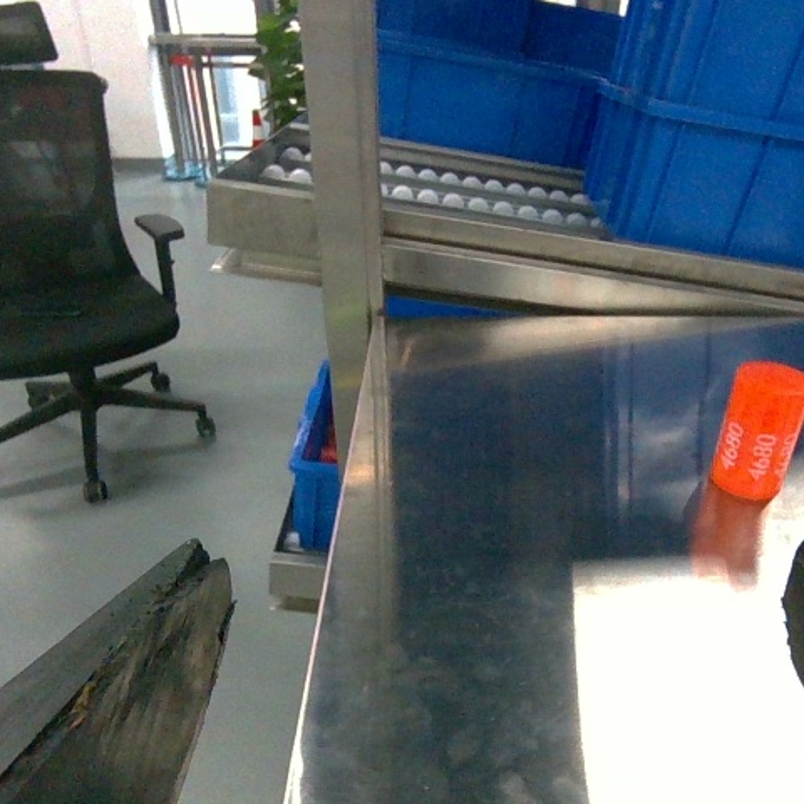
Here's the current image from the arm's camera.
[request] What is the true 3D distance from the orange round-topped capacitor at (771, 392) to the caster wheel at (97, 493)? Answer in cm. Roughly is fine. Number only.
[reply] 170
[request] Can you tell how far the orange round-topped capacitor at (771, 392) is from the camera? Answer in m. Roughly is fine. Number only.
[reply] 0.42
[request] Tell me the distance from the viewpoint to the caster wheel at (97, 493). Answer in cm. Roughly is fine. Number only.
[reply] 171
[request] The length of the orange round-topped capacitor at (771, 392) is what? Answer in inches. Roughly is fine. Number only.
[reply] 4
